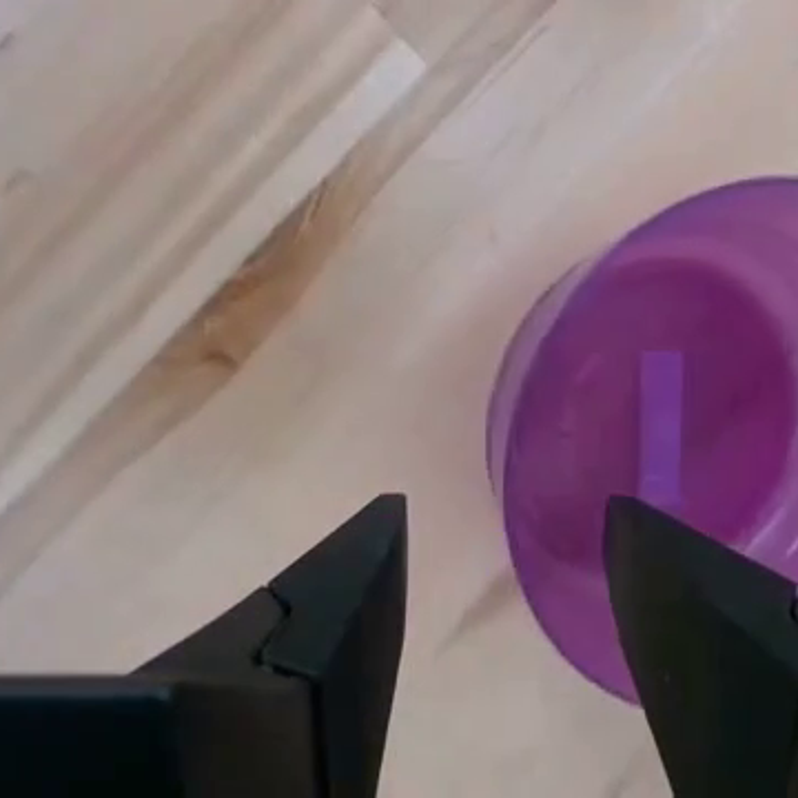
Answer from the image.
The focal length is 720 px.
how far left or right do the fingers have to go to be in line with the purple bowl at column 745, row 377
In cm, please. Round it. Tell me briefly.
Around 8 centimetres right.
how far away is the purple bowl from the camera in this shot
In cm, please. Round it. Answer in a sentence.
I'd estimate 20 centimetres.
